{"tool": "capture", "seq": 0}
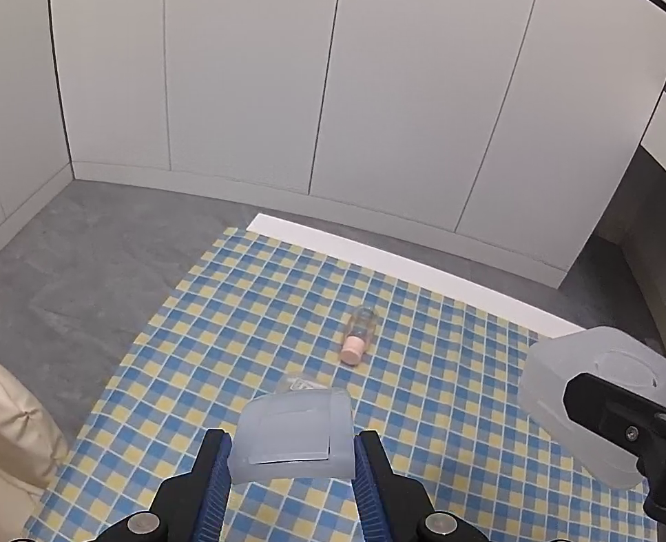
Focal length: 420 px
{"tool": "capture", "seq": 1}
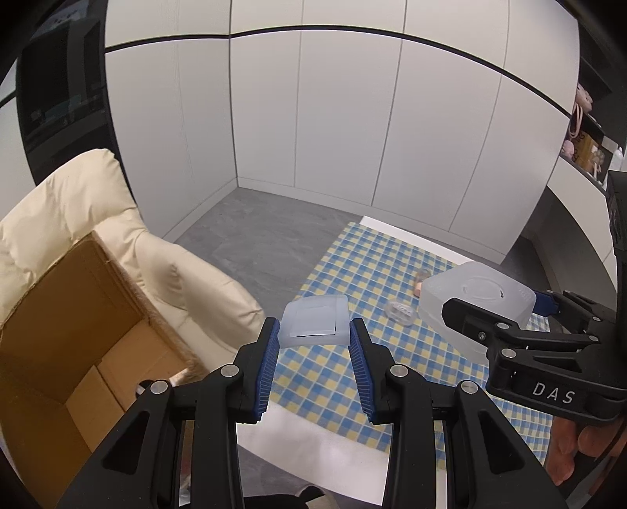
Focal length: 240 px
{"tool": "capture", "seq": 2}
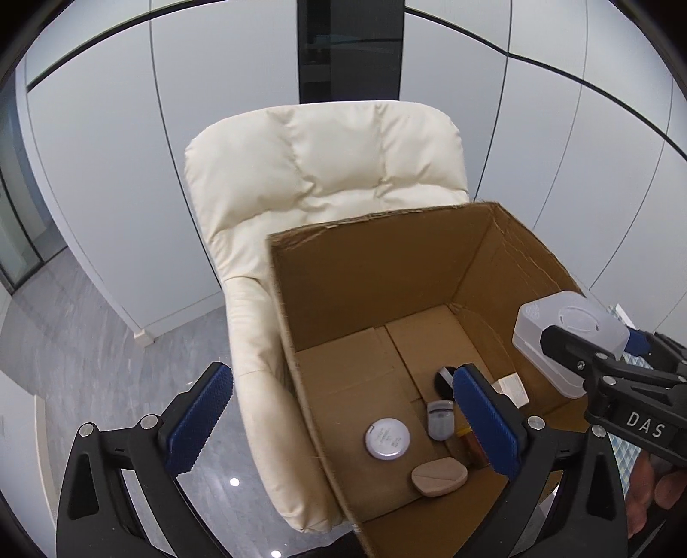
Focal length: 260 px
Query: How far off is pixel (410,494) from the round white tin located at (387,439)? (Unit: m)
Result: Just about 0.084 m.
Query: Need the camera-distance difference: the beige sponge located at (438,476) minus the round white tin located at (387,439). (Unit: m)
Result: Looks like -0.052 m.
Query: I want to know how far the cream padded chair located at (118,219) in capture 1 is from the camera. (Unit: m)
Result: It's about 0.374 m away.
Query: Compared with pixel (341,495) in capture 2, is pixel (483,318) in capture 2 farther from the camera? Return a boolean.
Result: true
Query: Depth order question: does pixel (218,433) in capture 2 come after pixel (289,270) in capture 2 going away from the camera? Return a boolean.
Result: true
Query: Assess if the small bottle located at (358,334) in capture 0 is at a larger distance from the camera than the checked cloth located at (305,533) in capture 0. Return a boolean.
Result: true
